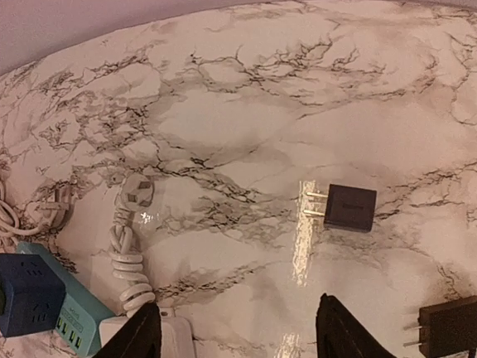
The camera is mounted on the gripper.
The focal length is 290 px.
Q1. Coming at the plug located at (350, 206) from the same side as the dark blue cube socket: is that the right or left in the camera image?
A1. left

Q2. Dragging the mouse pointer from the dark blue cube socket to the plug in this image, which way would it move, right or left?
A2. right

